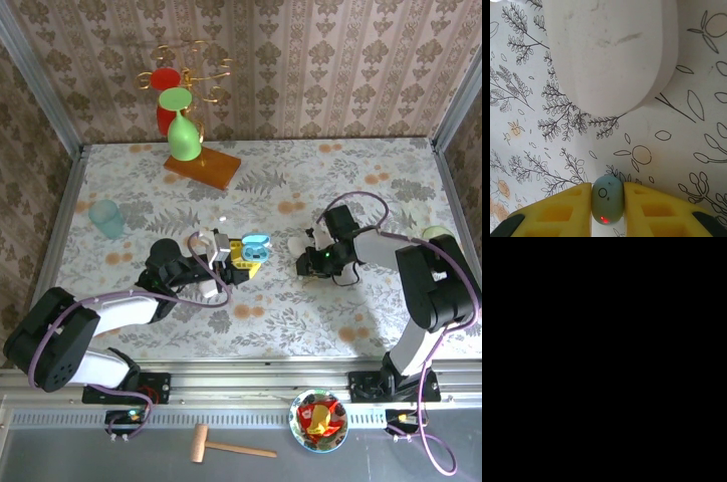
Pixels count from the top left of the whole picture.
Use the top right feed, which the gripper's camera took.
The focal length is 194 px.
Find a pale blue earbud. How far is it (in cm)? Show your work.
Position in the image: (607, 194)
Edges: (607, 175), (607, 224)
Size in pixels = 224 - 175 = 49 px
Physical size ≈ 2.1 cm
Depth = focal length * physical size / size in pixels = 194 * 2.1 / 49 = 8.3 cm
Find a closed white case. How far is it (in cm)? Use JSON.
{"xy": [609, 49], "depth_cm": 5.3}
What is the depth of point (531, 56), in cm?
11.0
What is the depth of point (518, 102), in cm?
12.7
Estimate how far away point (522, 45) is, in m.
0.111
